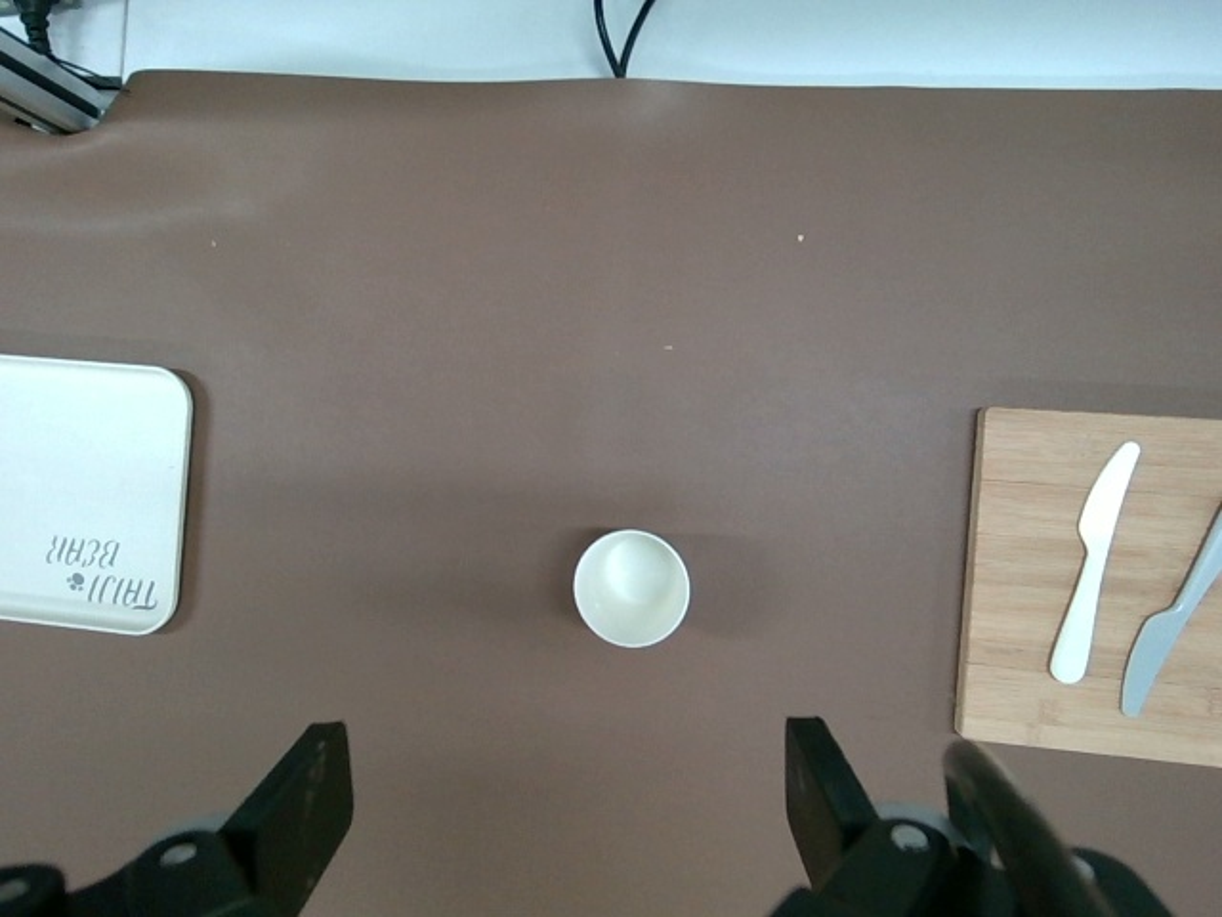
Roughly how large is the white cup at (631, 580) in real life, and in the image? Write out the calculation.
Real span ≈ 7.7 cm
Edges: (631, 530), (631, 646)
Apparent span = 646 − 530 = 116 px
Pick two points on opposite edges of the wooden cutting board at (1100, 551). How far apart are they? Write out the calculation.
Real span ≈ 23.5 cm
Edges: (1088, 751), (1109, 416)
Apparent span = √((1109 − 1088)² + (751 − 416)²) = 336 px
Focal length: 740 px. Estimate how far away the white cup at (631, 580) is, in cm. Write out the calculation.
Distance from the camera = focal length × real span / apparent span = 740 × 7.7 / 116 = 49.1 cm
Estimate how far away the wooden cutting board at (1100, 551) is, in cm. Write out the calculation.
Distance from the camera = focal length × real span / apparent span = 740 × 23.5 / 336 = 51.8 cm
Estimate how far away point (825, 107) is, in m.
0.55
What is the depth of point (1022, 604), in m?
0.52
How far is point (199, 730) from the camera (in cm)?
60.4
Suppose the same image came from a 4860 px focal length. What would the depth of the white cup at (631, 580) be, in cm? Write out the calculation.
Distance from the camera = focal length × real span / apparent span = 4860 × 7.7 / 116 = 322.6 cm
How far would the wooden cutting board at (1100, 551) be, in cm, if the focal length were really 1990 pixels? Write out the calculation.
Distance from the camera = focal length × real span / apparent span = 1990 × 23.5 / 336 = 139.2 cm
